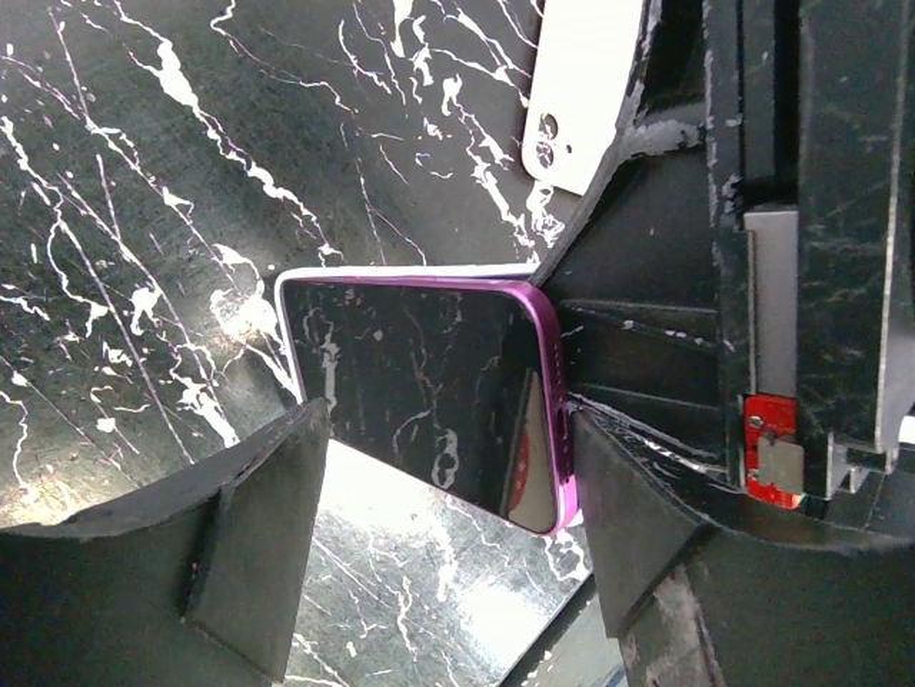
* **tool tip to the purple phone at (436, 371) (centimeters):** 2.1
